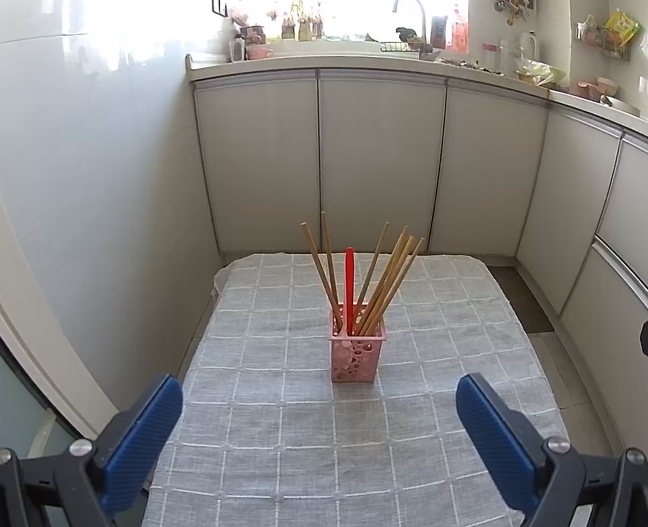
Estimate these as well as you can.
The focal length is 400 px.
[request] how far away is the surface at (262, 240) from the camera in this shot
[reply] About 1.152 metres.
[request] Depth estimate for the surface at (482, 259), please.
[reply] About 1.197 metres.
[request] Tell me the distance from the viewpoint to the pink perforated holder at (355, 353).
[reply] About 0.433 metres.
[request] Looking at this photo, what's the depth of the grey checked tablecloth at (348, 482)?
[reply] About 0.330 metres.
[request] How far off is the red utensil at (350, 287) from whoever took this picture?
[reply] About 0.442 metres.
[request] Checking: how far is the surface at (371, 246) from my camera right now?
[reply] About 1.164 metres.
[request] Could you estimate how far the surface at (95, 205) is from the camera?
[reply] About 0.502 metres.
